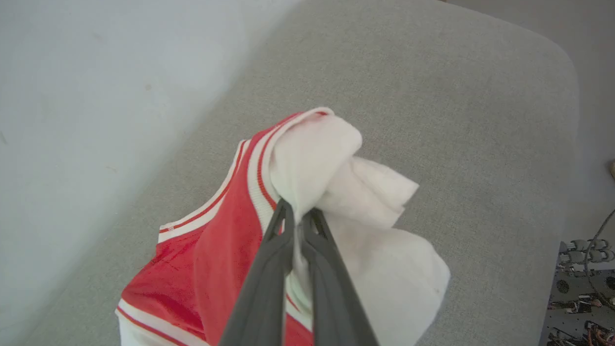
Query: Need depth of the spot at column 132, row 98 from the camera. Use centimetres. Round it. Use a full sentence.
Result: The picture puts the spot at column 132, row 98 at a depth of 31cm.
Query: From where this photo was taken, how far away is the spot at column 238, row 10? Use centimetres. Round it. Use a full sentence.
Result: From the lens, the spot at column 238, row 10 is about 37cm away.
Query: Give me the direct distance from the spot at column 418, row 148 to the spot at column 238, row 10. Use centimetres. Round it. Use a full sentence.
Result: The distance of the spot at column 418, row 148 from the spot at column 238, row 10 is about 35cm.
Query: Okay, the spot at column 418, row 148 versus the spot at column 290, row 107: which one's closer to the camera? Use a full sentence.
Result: Weighing the spot at column 418, row 148 against the spot at column 290, row 107 for camera distance, the nearer is the spot at column 418, row 148.
